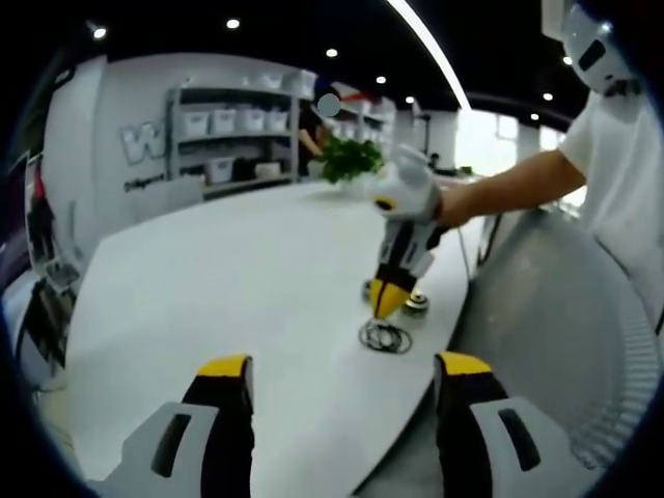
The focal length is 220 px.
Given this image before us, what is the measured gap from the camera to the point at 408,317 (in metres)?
0.290

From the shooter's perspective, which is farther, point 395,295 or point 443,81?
point 443,81

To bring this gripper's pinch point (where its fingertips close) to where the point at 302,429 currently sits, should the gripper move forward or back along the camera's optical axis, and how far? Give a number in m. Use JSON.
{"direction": "forward", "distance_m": 0.034}

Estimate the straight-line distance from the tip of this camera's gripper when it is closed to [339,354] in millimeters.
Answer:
131

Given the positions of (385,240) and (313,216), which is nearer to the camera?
(385,240)

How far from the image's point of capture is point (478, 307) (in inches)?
12.12

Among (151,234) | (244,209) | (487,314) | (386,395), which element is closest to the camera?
(386,395)

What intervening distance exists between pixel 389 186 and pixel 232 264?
0.347 metres

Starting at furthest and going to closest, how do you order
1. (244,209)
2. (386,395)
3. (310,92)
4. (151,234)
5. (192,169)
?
(310,92) > (192,169) > (244,209) > (151,234) > (386,395)

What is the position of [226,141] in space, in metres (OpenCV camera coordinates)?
(-1.333, -1.349, 2.131)

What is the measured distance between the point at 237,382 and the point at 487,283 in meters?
0.400

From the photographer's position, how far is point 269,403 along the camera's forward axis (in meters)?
0.171

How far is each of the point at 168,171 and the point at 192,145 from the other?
0.397m

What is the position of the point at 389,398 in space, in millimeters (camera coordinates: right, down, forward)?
(50, 142, 180)

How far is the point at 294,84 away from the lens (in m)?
2.056

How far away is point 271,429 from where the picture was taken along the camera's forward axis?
5.73 inches

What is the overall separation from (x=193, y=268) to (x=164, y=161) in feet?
7.693

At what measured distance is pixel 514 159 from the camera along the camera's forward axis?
3.260 metres

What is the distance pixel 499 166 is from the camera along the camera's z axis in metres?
3.528

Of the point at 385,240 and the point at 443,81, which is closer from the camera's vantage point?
the point at 385,240

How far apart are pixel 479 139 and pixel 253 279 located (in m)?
5.265

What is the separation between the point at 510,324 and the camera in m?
0.201

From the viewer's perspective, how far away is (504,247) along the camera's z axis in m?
0.329

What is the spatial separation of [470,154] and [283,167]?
154.34 inches

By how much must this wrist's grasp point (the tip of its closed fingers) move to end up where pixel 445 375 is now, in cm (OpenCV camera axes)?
(4.6, -0.3, -3.3)

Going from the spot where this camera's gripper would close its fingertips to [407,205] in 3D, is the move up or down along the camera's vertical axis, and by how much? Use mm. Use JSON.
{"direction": "up", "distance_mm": 112}

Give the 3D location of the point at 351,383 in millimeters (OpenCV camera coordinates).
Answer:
(13, 131, 198)
